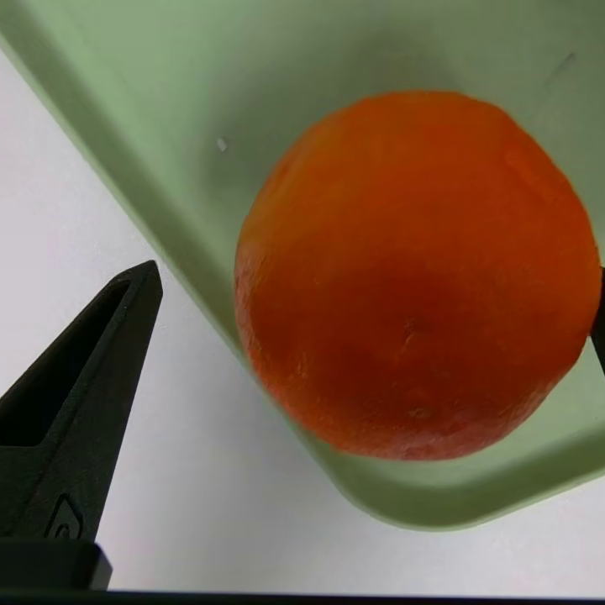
> Would turning the camera left swing it toward or away from the green tray near column 160, row 76?
[A] away from
[B] toward
[B] toward
> If the photo were rotated 180 degrees, which side would the green tray near column 160, row 76 end up on, right or left?
[A] right
[B] left
[A] right
